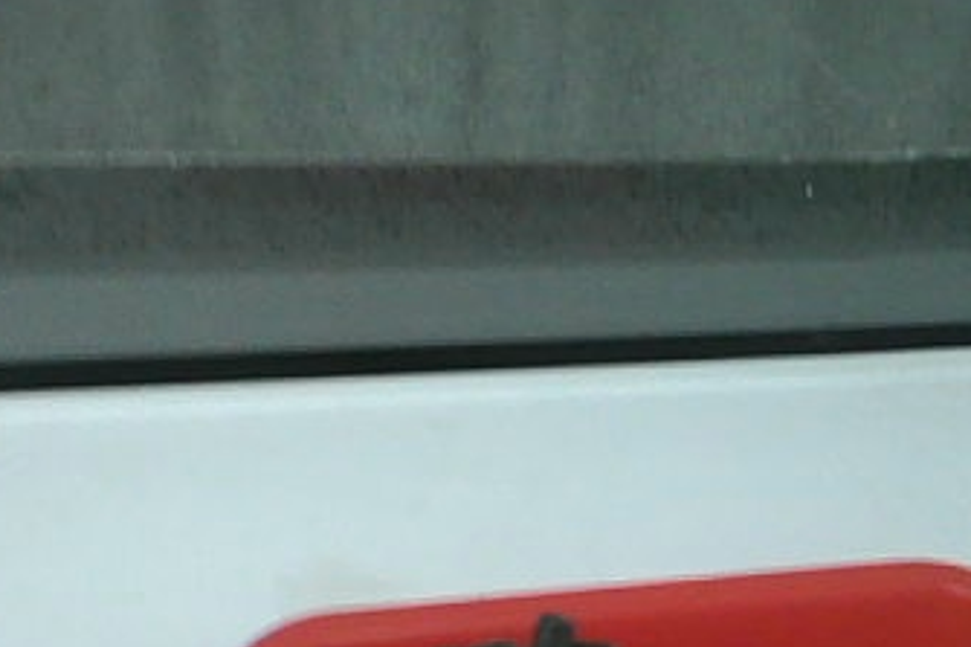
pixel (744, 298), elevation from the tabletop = 1.0 in.
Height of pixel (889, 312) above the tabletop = 0.6 in.
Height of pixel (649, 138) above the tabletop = 3.9 in.
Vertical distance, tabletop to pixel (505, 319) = 0.7 in.
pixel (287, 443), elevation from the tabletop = 0.0 in.
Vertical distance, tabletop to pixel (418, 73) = 3.9 in.
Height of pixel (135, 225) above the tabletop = 2.9 in.
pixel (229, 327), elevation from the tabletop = 0.7 in.
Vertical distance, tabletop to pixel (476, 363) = 0.0 in.
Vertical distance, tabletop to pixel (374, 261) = 2.1 in.
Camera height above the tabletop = 12.6 in.
